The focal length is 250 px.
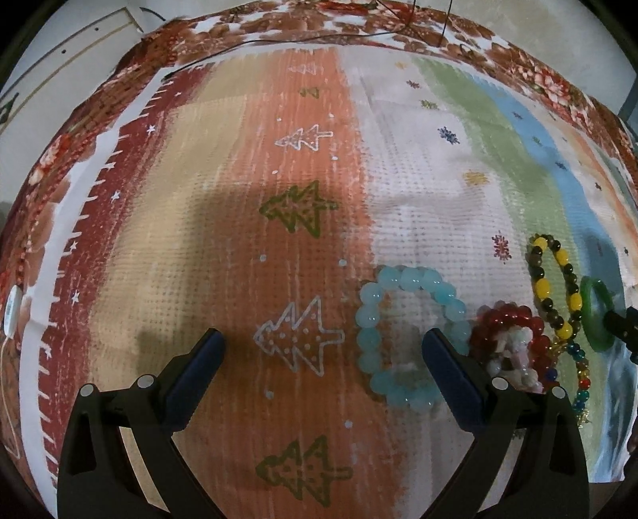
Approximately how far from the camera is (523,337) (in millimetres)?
107

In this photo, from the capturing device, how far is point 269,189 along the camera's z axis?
14.3 centimetres

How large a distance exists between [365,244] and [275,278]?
0.050m

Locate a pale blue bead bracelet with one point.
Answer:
(402, 335)

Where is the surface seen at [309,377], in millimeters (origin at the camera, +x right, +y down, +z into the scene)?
(-6, 50, 101)

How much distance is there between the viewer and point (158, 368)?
0.320 feet

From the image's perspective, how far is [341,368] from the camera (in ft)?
0.338

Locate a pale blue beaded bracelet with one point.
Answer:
[375,319]

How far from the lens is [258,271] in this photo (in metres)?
0.121

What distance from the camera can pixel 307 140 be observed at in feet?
0.536

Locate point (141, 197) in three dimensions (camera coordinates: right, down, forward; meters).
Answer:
(-0.138, -0.051, 0.145)

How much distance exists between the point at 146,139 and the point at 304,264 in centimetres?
21.9

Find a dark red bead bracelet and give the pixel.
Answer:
[506, 343]

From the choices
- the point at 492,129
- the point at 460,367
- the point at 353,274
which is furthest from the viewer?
the point at 492,129

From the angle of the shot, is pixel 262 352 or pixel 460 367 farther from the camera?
pixel 262 352

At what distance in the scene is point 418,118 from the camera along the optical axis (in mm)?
186

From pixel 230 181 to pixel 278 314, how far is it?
3.68 inches

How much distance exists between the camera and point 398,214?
137mm

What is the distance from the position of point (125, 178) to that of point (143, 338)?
148mm
